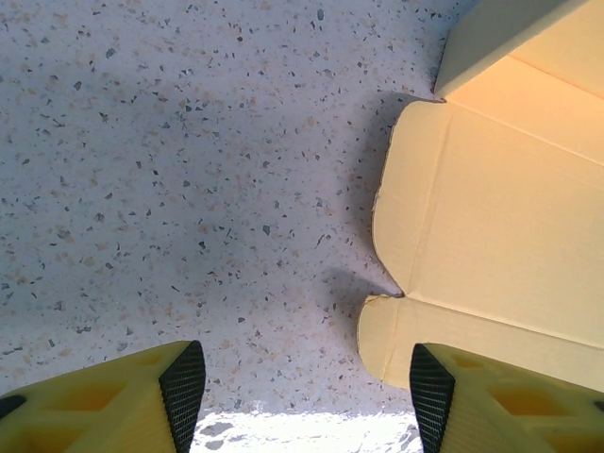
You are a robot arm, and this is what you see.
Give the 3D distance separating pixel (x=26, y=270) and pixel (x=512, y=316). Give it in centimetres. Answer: 22.2 centimeters
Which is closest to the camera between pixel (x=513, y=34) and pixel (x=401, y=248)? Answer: Pixel (x=513, y=34)
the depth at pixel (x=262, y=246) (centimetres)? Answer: 16.0 centimeters
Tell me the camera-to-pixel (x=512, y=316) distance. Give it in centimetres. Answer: 18.9 centimeters
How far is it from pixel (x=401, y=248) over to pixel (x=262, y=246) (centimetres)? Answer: 6.6 centimeters
